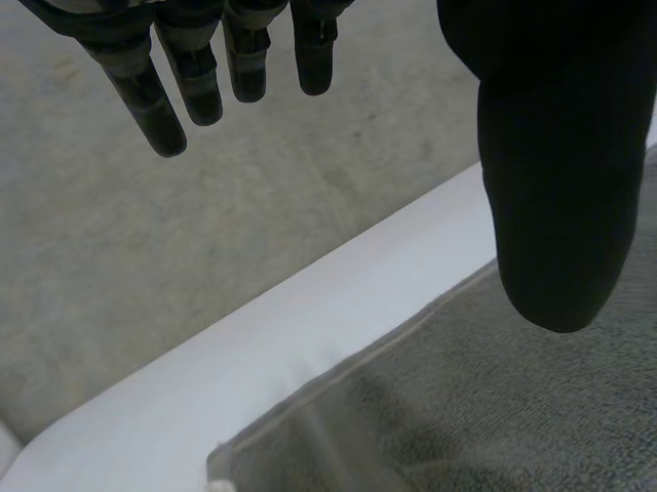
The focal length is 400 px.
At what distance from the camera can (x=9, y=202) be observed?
53.0cm

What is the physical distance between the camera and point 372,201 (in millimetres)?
705

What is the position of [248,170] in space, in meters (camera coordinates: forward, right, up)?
(0.630, -0.126, 0.123)

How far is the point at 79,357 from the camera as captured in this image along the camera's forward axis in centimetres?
57.8

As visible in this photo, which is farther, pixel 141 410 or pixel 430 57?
pixel 430 57

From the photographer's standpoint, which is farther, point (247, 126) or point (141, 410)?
point (247, 126)

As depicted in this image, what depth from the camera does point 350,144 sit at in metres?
0.681

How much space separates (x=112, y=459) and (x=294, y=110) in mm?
521

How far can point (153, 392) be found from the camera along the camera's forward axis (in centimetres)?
48.7

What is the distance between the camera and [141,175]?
1.900 feet

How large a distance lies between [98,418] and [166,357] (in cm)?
11.9

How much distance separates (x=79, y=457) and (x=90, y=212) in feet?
1.035

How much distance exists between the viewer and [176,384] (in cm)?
47.1

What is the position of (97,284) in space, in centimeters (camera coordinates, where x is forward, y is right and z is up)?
(57.5, -33.4, -5.0)

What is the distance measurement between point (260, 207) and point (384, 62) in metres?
0.329

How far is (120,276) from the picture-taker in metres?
0.584

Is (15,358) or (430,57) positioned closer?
(15,358)

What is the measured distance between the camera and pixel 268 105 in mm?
629

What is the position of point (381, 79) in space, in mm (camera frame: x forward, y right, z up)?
(687, 89, 291)

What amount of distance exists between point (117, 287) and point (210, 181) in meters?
0.206

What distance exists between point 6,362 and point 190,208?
12.78 inches
